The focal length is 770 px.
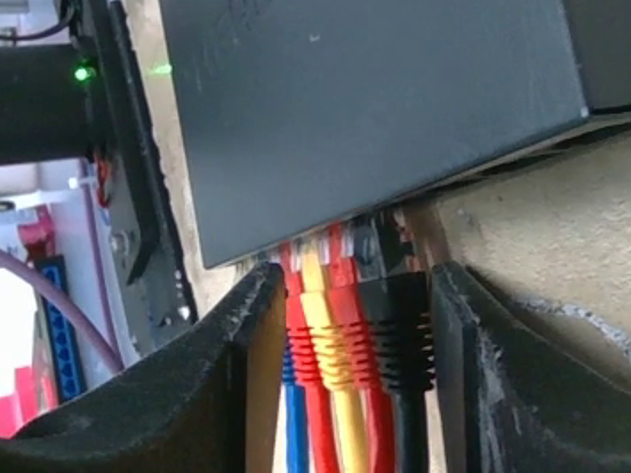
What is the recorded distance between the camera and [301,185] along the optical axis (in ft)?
0.485

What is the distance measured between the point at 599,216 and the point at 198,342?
0.061 meters

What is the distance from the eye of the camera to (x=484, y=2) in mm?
90

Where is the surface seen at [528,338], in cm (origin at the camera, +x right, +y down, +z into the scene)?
(2.8, 1.3, 10.0)

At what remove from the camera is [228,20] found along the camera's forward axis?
0.171m

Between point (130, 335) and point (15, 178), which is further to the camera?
point (15, 178)

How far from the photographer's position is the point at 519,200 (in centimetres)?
12.9

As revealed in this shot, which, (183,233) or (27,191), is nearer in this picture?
(183,233)

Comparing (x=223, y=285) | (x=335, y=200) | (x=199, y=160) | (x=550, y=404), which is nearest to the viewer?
(x=550, y=404)

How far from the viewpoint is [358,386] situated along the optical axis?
15.7 cm

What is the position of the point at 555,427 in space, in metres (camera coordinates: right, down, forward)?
(0.022, 0.017, 0.069)

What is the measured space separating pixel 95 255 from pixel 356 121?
44.8 cm

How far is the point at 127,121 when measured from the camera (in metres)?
0.393

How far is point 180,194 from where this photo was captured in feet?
1.137

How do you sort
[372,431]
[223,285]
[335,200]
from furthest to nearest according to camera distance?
[223,285] > [372,431] > [335,200]

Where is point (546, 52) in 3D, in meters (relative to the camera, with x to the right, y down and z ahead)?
(0.025, -0.020, 0.081)

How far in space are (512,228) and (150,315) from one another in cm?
30.6

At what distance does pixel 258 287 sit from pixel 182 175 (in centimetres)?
22.2

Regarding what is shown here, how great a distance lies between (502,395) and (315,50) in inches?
2.86

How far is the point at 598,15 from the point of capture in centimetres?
8.0

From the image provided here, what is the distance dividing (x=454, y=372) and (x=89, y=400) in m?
0.052

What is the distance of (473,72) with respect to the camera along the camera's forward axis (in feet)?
0.308

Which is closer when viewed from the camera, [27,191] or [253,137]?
[253,137]
